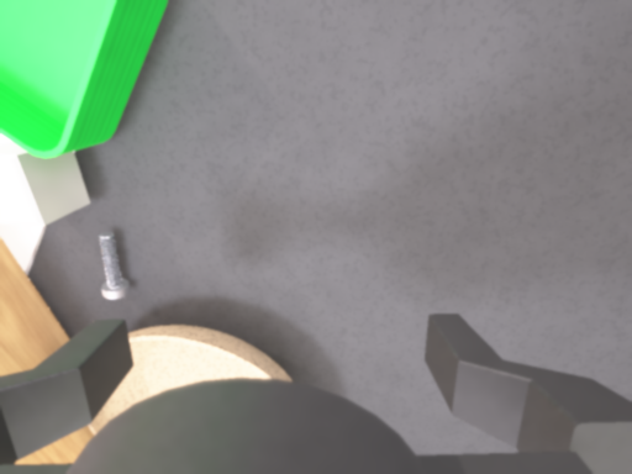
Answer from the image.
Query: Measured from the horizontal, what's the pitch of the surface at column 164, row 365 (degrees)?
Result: about 0°
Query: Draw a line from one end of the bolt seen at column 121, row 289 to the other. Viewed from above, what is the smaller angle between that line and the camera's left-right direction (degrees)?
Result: about 84°
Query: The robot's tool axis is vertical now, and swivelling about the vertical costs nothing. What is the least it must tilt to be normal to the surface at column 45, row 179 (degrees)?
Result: about 90°
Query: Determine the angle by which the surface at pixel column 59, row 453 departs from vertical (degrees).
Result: about 0°
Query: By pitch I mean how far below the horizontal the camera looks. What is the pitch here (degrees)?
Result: about 62°
